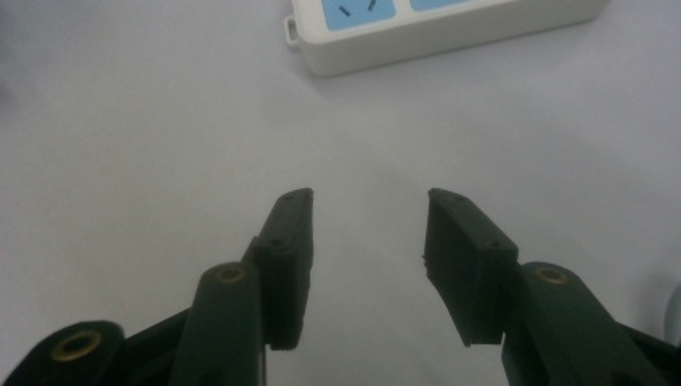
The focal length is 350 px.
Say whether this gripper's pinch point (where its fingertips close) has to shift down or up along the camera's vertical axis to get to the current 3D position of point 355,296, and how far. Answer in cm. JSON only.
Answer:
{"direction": "down", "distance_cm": 4.1}

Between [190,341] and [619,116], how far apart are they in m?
0.211

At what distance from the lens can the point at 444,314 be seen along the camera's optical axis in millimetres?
154

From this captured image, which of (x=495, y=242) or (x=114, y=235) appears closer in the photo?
(x=495, y=242)

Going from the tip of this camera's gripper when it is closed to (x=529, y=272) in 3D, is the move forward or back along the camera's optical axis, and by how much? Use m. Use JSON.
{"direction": "back", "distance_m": 0.044}

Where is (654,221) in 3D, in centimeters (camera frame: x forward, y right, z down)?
(15.7, 14.2, 1.3)

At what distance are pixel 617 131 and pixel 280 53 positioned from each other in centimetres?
18.3

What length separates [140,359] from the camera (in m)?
0.060

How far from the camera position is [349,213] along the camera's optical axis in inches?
6.78

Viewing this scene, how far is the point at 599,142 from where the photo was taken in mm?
170

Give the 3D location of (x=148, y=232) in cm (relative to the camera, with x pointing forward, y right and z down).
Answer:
(18.0, -9.9, 2.1)

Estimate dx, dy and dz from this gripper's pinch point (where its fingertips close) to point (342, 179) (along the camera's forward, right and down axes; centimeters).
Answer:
(6.5, -0.7, -1.3)

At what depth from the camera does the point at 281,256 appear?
0.071m

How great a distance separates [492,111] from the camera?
181 millimetres

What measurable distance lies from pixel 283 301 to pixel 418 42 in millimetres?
157

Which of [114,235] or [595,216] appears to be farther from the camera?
[114,235]

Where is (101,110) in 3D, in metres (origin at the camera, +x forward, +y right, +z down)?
(0.206, -0.141, -0.049)

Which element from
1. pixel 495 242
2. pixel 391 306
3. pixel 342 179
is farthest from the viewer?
pixel 342 179

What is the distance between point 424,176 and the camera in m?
0.174

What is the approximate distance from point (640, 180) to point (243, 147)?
0.196 meters

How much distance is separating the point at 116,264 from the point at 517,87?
0.227 metres

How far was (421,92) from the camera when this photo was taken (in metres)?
0.188

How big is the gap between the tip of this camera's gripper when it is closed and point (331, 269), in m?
0.062

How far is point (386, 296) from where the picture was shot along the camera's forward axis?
0.159m

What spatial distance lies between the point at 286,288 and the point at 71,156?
19.4 cm

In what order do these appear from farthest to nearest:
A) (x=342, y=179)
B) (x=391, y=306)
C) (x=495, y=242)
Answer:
(x=342, y=179) > (x=391, y=306) > (x=495, y=242)
